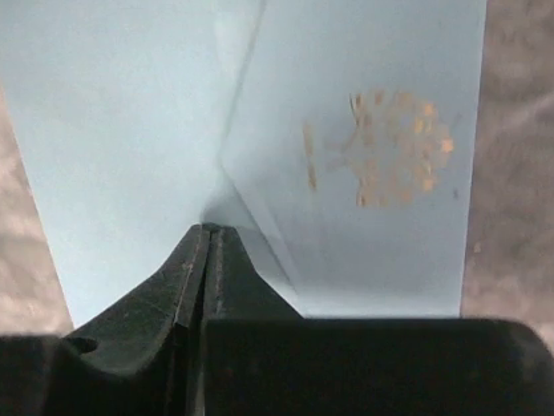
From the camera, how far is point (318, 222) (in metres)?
0.150

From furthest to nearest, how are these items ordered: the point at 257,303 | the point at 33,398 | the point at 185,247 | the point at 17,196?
1. the point at 17,196
2. the point at 185,247
3. the point at 257,303
4. the point at 33,398

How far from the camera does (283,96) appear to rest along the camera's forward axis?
13.2 centimetres

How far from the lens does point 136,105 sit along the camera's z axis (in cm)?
13.4

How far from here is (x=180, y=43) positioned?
0.412 feet

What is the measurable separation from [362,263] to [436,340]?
0.403ft

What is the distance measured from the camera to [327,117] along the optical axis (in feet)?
0.443

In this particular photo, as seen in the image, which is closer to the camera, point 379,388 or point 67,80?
point 379,388

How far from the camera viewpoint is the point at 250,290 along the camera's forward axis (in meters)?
0.098

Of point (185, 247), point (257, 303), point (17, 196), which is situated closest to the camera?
point (257, 303)

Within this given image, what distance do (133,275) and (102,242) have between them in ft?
0.043

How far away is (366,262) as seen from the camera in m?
0.157

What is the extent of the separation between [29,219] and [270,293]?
0.085 metres

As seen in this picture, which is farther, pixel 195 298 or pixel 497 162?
pixel 497 162

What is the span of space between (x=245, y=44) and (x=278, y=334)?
0.101 meters

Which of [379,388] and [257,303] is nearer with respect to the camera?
[379,388]

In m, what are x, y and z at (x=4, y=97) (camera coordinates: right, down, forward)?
(-0.066, -0.027, 0.133)

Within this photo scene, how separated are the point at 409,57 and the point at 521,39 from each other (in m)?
0.024

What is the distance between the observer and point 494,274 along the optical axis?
16.1 cm

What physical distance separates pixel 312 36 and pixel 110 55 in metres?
0.046

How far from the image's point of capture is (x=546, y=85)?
0.434ft

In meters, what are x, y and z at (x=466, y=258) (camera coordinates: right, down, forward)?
(0.050, 0.013, 0.158)

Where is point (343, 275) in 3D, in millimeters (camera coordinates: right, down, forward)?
(18, 18, 159)
